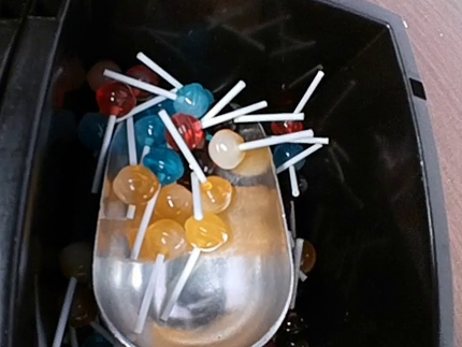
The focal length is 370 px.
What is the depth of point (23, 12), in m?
0.085
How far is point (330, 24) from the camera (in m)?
0.118
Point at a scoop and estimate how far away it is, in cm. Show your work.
Position in the image: (232, 304)
Opposite edges: (94, 294), (289, 301)
Apparent size = √((289 − 94)² + (301 − 294)²) = 195 px
Physical size ≈ 5.7 cm
Depth = focal length × physical size / apparent size = 370 × 5.7 / 195 = 10.8 cm
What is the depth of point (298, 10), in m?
0.114
